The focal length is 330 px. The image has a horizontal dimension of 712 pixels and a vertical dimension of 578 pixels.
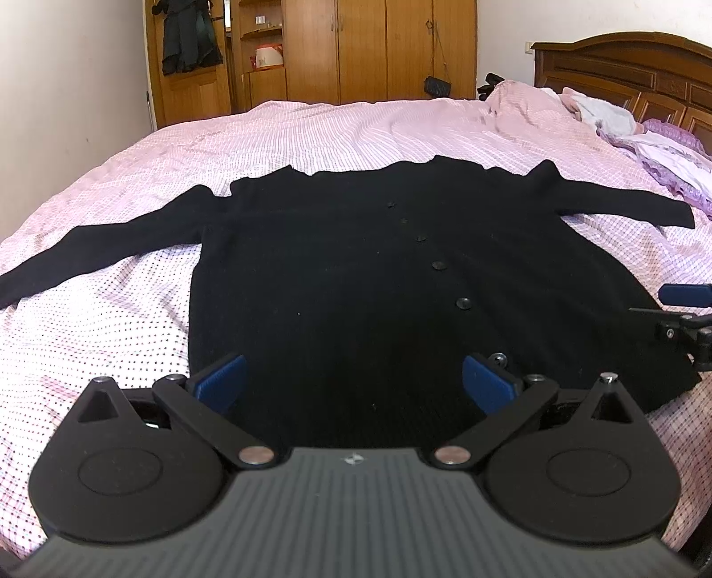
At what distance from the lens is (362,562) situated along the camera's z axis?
3.7 cm

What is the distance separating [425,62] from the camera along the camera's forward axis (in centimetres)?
234.1

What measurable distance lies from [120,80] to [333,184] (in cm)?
309.2

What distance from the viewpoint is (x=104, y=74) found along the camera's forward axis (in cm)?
178.2

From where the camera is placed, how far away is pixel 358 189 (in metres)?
0.472

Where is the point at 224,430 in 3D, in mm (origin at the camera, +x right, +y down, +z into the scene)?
(-31, 36, 69)

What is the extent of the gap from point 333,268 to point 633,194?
0.601 m

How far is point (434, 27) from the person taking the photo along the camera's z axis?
2.160 m

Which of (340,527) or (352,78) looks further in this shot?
(352,78)

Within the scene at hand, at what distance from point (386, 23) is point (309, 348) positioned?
2855 mm

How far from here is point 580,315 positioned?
22.9 cm

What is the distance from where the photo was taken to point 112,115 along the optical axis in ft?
6.711

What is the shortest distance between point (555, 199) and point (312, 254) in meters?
0.383

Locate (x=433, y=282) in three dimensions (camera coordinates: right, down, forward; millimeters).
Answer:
(63, 3, 265)

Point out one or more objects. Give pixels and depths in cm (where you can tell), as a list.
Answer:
- wooden headboard [623, 66]
- wooden wardrobe [356, 48]: 221.5 cm
- black buttoned cardigan [356, 276]: 27.4 cm
- pink checked bedsheet [111, 320]: 23.5 cm

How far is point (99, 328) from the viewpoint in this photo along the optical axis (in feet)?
0.746

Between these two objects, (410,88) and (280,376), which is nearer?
(280,376)

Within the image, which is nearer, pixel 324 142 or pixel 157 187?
pixel 157 187
